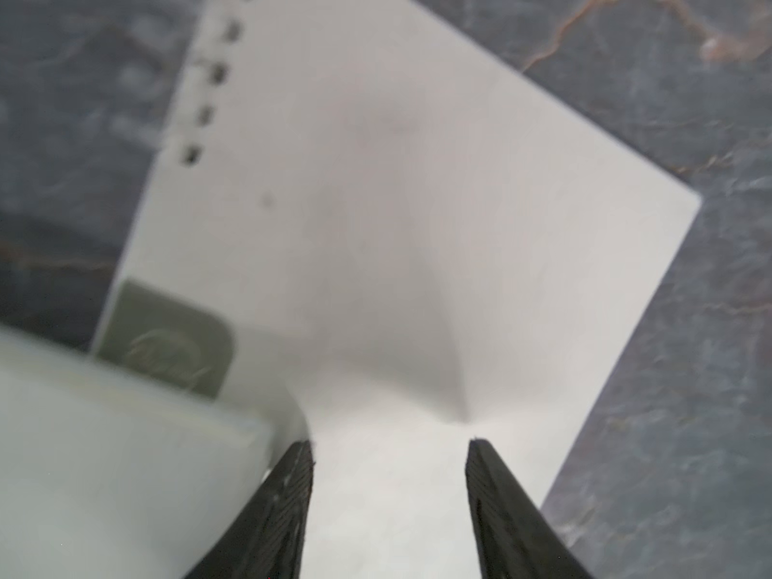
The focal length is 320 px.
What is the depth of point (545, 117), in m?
0.10
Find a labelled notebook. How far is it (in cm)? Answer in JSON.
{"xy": [424, 242], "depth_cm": 9.9}
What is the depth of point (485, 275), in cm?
10.4
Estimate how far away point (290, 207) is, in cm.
9.2
